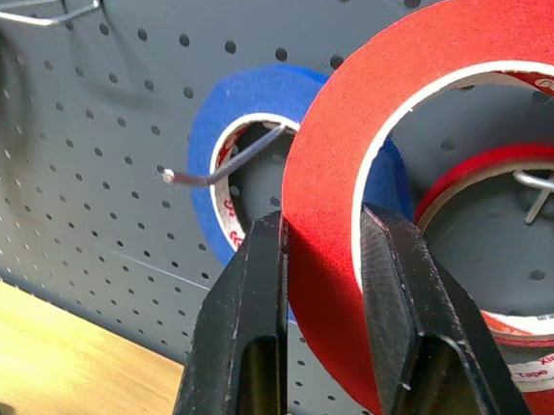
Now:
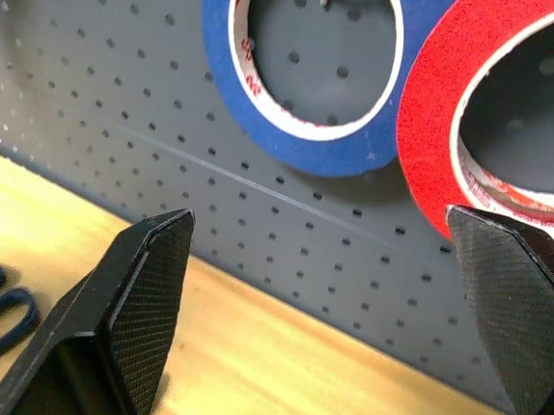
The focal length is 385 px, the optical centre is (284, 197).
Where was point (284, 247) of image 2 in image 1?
hidden
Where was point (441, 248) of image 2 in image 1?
hidden
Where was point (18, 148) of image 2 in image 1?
[12, 269]
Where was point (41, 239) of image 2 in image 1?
[36, 368]
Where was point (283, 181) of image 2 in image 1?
hidden
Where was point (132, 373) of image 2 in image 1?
on the gripper
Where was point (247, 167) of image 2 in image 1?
hidden
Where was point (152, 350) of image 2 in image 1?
on the gripper
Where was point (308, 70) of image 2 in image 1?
hidden
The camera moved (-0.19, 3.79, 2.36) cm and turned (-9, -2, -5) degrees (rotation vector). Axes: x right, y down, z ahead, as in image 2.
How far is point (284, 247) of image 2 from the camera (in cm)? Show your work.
Match in image 1: hidden, so can't triangulate
Estimated depth ≈ 27.5 cm
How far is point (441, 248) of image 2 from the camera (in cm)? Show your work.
Match in image 1: hidden, so can't triangulate
Estimated depth ≈ 20.7 cm
